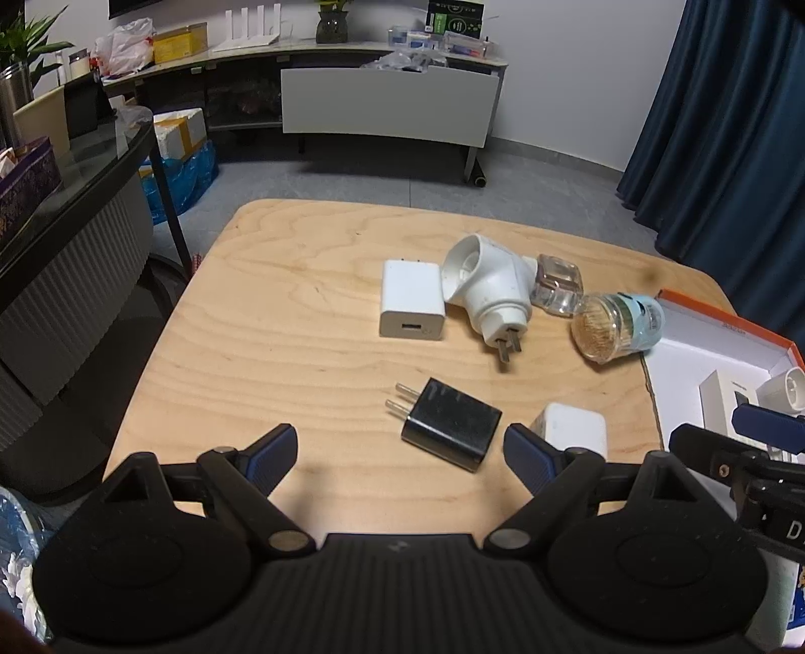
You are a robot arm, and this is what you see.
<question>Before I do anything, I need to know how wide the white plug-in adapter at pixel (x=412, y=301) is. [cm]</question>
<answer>4.0 cm</answer>
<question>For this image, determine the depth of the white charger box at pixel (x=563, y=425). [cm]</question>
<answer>18.7 cm</answer>
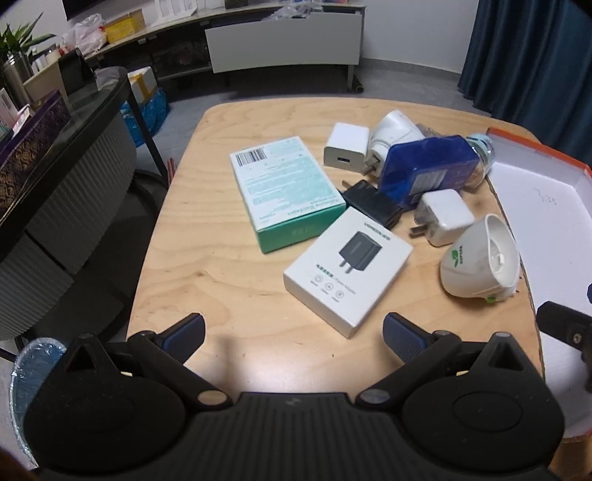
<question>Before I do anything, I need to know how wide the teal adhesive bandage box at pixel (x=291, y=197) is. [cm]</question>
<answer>7.0 cm</answer>
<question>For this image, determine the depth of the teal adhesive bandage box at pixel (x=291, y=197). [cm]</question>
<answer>21.0 cm</answer>
